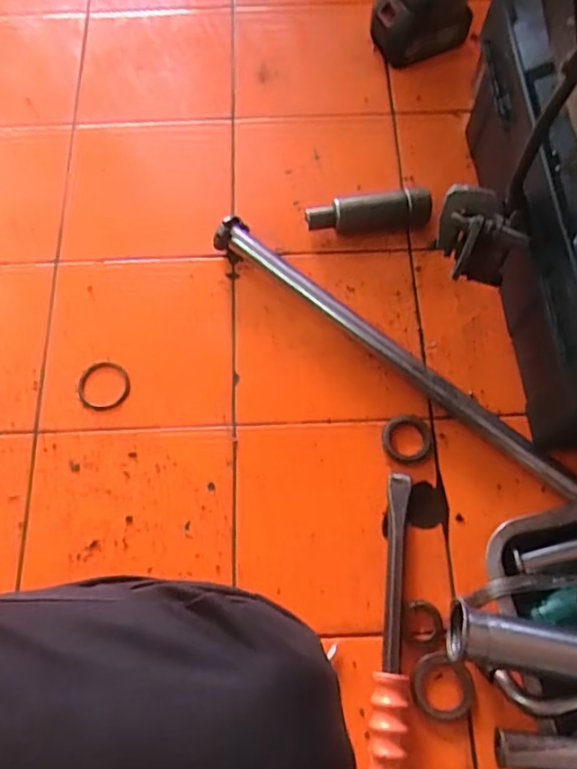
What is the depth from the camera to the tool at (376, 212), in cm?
67.7
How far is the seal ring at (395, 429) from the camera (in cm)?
59.3
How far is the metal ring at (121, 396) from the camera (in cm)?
61.9
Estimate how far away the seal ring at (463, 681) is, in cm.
51.2
